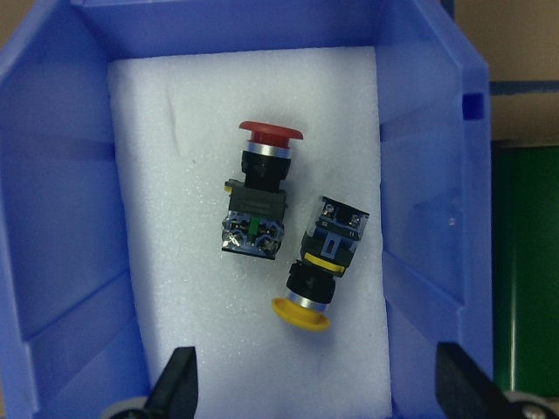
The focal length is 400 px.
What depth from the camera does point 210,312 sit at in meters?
0.271

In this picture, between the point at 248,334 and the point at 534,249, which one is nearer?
the point at 534,249

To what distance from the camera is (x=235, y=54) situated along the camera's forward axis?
258 millimetres

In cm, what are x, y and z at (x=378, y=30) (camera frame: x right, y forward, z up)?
(5.9, 24.7, 11.1)

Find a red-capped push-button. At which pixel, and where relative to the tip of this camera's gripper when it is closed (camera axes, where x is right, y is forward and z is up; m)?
(258,196), offset (-0.026, 0.077, 0.066)

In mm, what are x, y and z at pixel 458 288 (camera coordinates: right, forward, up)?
(74, 170, -32)

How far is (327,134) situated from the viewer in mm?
264

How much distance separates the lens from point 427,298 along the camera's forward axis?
200 mm

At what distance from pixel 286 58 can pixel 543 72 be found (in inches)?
7.51

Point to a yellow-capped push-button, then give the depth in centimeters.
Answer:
(320, 263), 23.6 centimeters

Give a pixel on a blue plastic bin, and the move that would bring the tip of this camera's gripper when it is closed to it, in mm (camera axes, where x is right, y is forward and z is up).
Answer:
[60,218], offset (-120, 36, 54)

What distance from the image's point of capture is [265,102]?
261 millimetres

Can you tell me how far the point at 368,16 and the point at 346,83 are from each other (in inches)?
1.60

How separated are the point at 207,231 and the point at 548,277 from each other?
0.207m

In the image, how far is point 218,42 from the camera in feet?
0.823

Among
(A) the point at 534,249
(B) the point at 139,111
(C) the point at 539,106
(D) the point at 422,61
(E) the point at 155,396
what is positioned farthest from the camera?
(C) the point at 539,106

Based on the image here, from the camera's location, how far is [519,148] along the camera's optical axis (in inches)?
8.96

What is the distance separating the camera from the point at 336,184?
268 millimetres

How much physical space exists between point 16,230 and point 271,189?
12.9 centimetres

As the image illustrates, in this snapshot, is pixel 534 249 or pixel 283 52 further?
pixel 283 52
